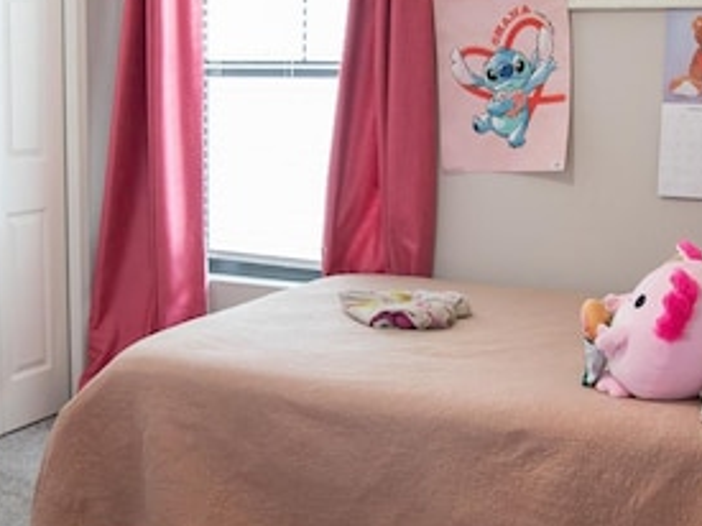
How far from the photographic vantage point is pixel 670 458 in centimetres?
212

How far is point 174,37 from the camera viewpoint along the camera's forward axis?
4.05 metres

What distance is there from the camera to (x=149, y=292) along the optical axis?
167 inches

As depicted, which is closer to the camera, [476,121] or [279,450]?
[279,450]

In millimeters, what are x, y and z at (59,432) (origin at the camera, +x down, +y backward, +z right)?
(411, -2634, -708)

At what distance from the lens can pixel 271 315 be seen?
3086mm

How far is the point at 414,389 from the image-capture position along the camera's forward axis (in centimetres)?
241

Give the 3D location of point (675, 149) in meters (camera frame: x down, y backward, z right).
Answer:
(-0.36, -3.42, 1.01)

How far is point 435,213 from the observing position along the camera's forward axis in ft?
12.5

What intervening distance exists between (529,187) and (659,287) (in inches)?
53.5

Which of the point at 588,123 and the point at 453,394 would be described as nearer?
the point at 453,394

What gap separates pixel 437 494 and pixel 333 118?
1926 mm

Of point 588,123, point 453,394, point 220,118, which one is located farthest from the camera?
point 220,118

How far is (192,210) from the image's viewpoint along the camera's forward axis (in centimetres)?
418

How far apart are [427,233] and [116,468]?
153 cm

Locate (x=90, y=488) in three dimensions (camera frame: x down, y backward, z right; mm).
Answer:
(551, -2656, -638)

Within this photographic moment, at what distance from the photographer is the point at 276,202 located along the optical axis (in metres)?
4.18

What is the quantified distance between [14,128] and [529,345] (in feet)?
6.96

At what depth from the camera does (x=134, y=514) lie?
2668mm

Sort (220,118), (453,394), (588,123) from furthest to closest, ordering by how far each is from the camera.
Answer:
(220,118), (588,123), (453,394)

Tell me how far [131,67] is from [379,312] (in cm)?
167

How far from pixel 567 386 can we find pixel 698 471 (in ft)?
1.24
